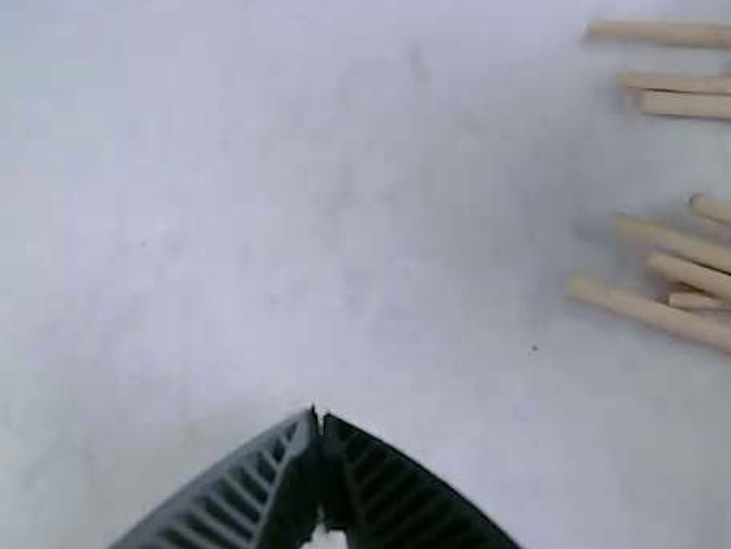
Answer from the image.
Estimate how far from the lens pixel 460,300 is. Measure in mm. Roughly is fine. Tell me briefly. The depth is 178 millimeters.
How far from the camera would you say pixel 369,414 is (mm)? Roughly is fine. Tell me briefly. That's 174 millimeters.
Estimate how far from the lens pixel 526,397 is. Measure in mm. Roughly is fine. Tell me briefly. I'd say 168 millimeters.
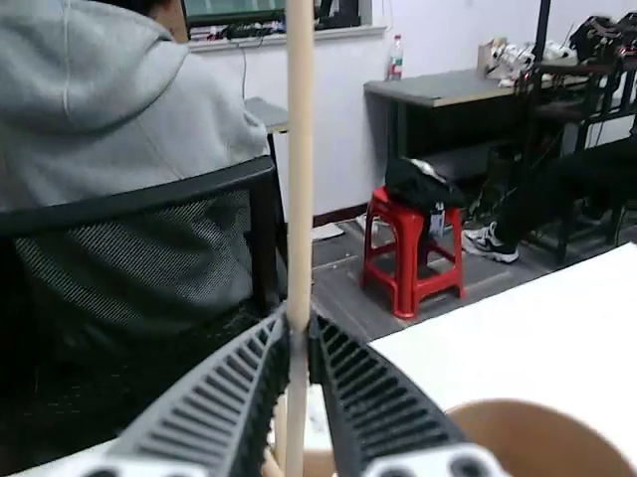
Estimate how far from the lens pixel 370,386 is. Measure in mm. Roughly is fine. Tell me briefly. The depth is 96 millimeters.
How far from the camera would you say pixel 366,48 is (mm)? Roughly is fine. Tell me briefly. That's 1851 millimeters.
Estimate how far from the lens pixel 557,347 is. Measure in mm. Roughly is fine. Tell me briefly. I'd say 411 millimeters.
